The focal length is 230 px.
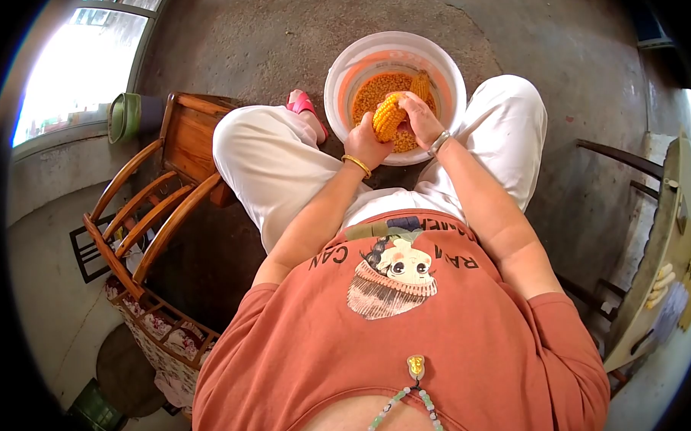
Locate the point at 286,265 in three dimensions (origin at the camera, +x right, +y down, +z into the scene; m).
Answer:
(-0.089, 0.075, 0.338)

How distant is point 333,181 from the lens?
41.4 cm

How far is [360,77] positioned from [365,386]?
703 millimetres

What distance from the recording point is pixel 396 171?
81.2 cm

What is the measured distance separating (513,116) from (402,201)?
24.3 centimetres

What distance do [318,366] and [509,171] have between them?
381 millimetres

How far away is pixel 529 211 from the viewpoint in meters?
0.768

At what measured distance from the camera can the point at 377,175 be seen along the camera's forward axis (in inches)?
32.86

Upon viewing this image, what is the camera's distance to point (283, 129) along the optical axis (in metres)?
0.435

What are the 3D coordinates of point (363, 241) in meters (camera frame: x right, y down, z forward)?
(0.023, 0.033, 0.290)

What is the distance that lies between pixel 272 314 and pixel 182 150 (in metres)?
0.661

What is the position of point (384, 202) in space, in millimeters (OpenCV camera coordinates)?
(65, -21, 385)

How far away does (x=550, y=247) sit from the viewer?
77.0 centimetres

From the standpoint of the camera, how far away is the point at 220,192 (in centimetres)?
60.1

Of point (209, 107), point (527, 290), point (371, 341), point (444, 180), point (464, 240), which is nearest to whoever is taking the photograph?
point (371, 341)

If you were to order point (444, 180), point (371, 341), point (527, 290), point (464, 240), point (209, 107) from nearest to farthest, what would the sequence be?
point (371, 341) < point (527, 290) < point (464, 240) < point (444, 180) < point (209, 107)

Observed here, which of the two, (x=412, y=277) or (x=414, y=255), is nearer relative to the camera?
(x=412, y=277)

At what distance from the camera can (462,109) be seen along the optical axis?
418 mm

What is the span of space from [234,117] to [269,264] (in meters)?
0.268

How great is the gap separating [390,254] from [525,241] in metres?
0.207

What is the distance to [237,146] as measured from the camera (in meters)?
0.362

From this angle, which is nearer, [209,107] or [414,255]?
[414,255]
